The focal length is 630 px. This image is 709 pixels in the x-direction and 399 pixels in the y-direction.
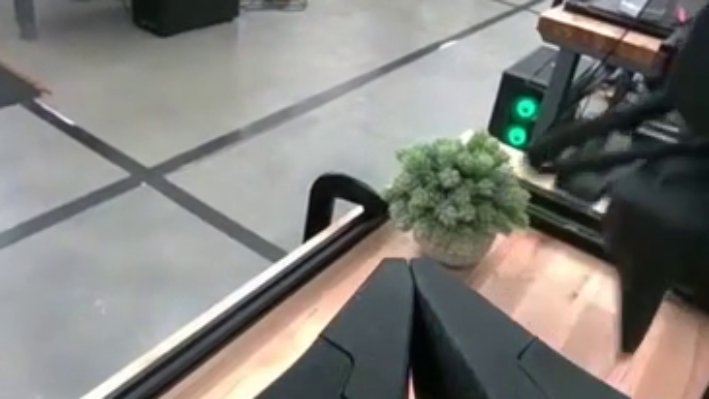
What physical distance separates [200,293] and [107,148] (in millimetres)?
953

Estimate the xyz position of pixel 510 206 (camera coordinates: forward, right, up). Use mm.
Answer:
(660, 164, -7)

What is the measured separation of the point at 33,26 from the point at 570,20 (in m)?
2.819

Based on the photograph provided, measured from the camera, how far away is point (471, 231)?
0.653 metres

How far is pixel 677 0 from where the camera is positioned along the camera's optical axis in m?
1.850

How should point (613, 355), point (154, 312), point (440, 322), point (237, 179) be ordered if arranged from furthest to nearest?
point (237, 179), point (154, 312), point (613, 355), point (440, 322)

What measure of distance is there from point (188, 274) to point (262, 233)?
12.67 inches

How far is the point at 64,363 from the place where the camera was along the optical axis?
1.605m

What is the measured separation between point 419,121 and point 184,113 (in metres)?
1.111

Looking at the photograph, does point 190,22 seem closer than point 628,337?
No

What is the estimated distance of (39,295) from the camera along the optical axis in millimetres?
1790

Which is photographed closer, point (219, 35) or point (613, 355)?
point (613, 355)

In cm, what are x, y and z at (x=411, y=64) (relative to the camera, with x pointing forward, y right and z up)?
(368.1, 33.7, 79.5)

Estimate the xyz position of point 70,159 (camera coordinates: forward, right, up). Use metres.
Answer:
(2.396, -1.087, 0.153)

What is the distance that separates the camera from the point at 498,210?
2.150 ft

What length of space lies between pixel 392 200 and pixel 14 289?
150.6 cm

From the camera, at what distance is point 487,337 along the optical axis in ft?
0.246

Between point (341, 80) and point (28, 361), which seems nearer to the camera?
point (28, 361)

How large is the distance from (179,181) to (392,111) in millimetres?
1199

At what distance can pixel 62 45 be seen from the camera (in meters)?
3.274

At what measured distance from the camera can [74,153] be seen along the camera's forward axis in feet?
8.006

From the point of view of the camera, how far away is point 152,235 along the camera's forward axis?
2.093 metres

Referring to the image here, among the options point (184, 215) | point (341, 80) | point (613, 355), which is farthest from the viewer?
point (341, 80)
